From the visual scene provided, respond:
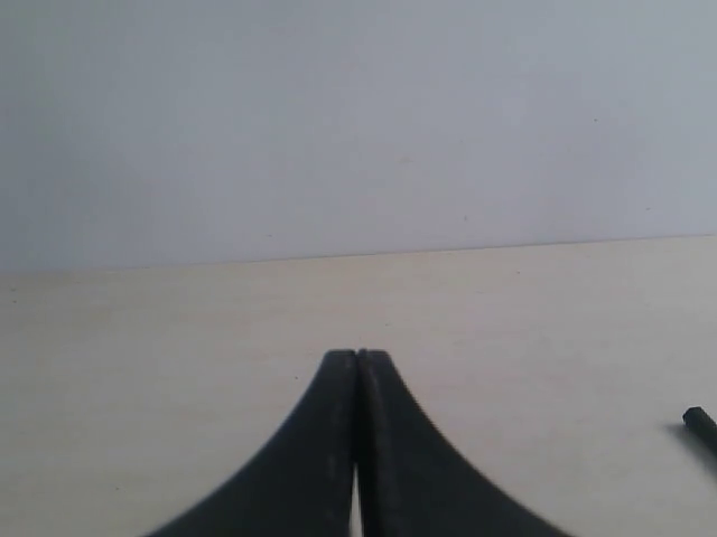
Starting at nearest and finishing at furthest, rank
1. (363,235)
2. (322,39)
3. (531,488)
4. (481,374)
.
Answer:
(531,488) < (481,374) < (322,39) < (363,235)

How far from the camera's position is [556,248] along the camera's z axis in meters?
0.71

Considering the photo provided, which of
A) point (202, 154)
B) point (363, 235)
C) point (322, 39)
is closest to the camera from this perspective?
point (322, 39)

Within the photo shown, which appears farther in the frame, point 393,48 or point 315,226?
point 315,226

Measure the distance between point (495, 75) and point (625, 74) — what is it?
147 millimetres

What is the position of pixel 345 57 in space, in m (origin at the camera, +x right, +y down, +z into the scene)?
(-0.012, -0.201, 0.597)

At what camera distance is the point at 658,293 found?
59.4 cm

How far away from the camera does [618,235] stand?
72.1cm

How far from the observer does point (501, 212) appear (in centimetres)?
69.6

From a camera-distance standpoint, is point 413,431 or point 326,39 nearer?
point 413,431

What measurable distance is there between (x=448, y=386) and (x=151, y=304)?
0.34 metres

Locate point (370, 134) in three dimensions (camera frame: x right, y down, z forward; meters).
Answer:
(0.016, -0.127, 0.640)

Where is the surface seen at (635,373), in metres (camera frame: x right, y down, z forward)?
(0.235, 0.109, 0.469)

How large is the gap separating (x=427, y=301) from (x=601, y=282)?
0.20 m

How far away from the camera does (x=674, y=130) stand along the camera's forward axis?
65.8 cm

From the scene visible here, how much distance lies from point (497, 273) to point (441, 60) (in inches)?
9.87

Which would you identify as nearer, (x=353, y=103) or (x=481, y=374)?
(x=481, y=374)

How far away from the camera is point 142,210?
666 mm

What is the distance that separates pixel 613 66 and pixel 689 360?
0.33 metres

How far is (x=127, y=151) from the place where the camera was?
63.1 centimetres

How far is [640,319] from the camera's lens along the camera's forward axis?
0.55 meters

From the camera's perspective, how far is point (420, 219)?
69.4 cm

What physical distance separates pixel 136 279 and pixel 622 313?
0.55 meters
